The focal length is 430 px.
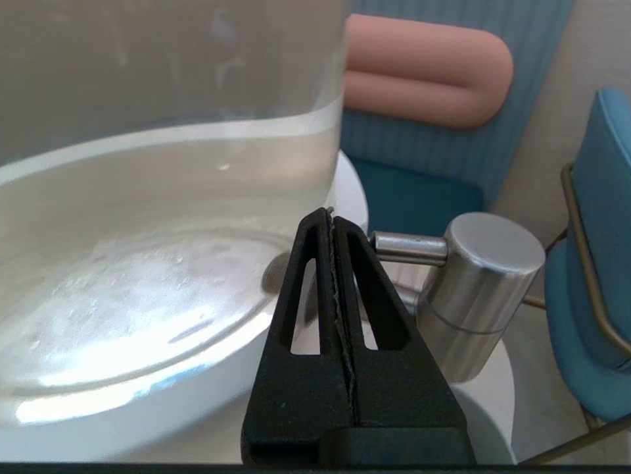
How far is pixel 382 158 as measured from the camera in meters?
1.18

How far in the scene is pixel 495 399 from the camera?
382mm

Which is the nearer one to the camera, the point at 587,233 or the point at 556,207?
the point at 587,233

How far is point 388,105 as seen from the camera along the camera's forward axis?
3.454 ft

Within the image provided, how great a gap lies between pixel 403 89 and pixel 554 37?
0.31 m

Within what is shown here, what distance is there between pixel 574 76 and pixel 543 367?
0.77 m

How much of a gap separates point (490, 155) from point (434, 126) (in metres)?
0.16

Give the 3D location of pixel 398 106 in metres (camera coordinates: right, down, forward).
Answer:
(0.196, -0.312, 1.043)

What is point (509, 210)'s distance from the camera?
1.19 meters

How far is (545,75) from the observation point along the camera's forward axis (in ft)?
3.06

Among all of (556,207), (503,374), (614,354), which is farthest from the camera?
(556,207)

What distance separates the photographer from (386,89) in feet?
3.37

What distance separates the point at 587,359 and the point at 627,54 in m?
0.60

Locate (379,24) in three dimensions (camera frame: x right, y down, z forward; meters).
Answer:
(0.139, -0.469, 0.958)

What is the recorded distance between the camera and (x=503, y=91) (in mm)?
959

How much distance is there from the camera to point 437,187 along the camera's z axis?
112.8 centimetres

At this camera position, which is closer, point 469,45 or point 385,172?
point 469,45

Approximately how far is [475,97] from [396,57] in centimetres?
19.6

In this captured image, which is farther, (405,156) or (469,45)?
(405,156)

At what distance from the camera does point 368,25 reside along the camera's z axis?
0.97 metres

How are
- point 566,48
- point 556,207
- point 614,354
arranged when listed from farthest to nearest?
point 556,207 > point 566,48 > point 614,354

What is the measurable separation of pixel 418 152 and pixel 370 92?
0.680ft

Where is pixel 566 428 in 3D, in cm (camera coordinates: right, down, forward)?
(63.1, 48.1, 110.3)
